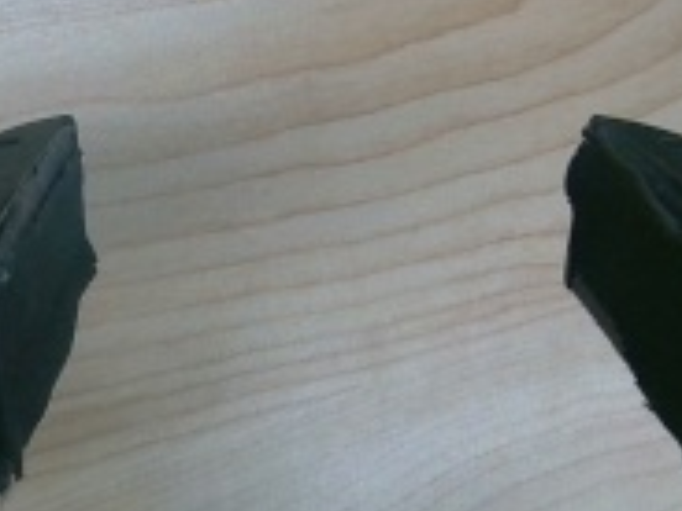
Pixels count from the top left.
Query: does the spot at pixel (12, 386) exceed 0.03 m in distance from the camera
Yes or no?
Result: yes
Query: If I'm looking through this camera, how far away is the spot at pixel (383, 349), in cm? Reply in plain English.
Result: The spot at pixel (383, 349) has a depth from the camera of 17.5 cm.
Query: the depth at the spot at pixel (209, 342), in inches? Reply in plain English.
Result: Seen from the camera, the spot at pixel (209, 342) lies at a depth of 6.4 in.
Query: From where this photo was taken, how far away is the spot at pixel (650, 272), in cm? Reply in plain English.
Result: From the viewpoint of this photo, the spot at pixel (650, 272) is 9.1 cm away.
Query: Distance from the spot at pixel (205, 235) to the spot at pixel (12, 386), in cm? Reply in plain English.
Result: In the real scene, the spot at pixel (12, 386) and the spot at pixel (205, 235) are separated by 8.8 cm, point to point.
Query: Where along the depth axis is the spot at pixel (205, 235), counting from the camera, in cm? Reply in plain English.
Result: Along the camera's viewing axis, the spot at pixel (205, 235) is 16.3 cm out.
